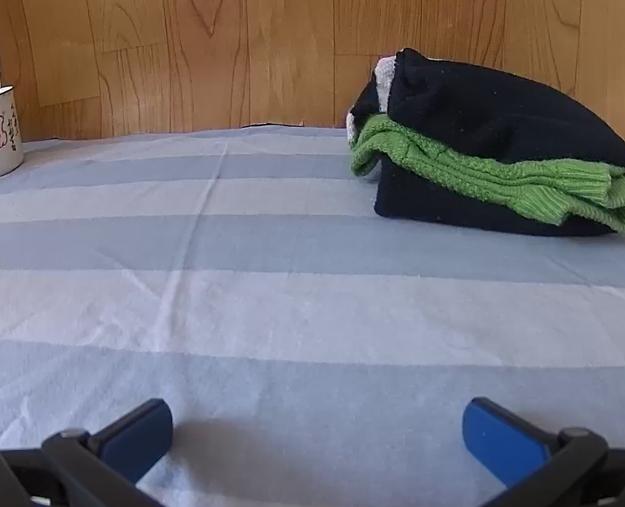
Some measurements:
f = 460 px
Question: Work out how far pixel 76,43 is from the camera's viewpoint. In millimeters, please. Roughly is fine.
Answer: 424 millimeters

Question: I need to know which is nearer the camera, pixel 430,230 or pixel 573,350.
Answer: pixel 573,350

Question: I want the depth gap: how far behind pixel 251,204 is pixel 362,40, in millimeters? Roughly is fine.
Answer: 137 millimeters

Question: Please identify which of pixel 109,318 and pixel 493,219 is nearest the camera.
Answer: pixel 109,318

